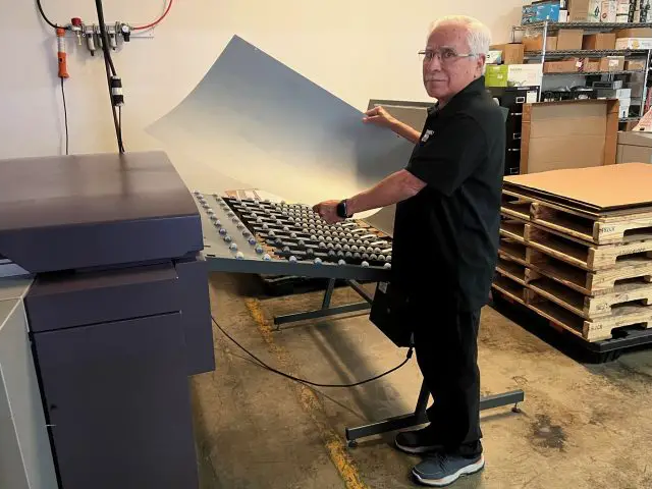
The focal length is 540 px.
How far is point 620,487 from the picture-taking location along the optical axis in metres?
1.79

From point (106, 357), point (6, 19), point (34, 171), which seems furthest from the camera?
point (6, 19)

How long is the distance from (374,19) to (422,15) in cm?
37

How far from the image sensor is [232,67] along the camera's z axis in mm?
2188

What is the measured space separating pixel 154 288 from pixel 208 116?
1.31 m

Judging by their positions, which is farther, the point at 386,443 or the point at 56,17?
the point at 56,17

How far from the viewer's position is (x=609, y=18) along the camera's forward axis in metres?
4.26

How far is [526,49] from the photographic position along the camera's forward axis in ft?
13.4

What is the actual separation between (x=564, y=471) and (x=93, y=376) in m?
1.61

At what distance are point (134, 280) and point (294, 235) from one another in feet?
2.75

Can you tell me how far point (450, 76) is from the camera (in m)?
1.62

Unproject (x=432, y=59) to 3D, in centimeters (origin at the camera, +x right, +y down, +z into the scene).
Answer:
(32, -56, 163)

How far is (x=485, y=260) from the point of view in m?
1.71

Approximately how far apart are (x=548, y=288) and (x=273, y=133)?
156cm

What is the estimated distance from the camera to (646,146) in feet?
12.2

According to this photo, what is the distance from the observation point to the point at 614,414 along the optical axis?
2.17 meters

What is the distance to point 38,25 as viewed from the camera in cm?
310

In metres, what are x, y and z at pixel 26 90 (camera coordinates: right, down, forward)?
(-1.75, -0.91, 3.17)

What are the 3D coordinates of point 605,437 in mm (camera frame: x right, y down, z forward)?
(1053, 727, 2033)

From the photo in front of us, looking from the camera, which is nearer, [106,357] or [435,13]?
[106,357]

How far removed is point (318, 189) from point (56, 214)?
4.66 ft

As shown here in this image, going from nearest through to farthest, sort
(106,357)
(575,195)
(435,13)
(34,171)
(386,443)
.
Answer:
(106,357), (34,171), (386,443), (575,195), (435,13)

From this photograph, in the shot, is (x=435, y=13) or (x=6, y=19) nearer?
(x=6, y=19)
